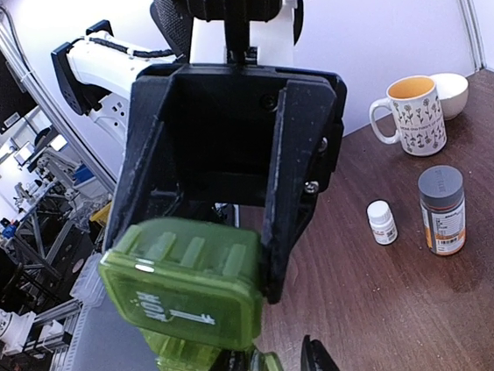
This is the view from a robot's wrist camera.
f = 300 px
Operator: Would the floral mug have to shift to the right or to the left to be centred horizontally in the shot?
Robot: left
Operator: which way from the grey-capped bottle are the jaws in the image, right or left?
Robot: left
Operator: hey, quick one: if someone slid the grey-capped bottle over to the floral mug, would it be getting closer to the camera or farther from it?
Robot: farther
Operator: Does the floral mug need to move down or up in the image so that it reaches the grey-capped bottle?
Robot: down
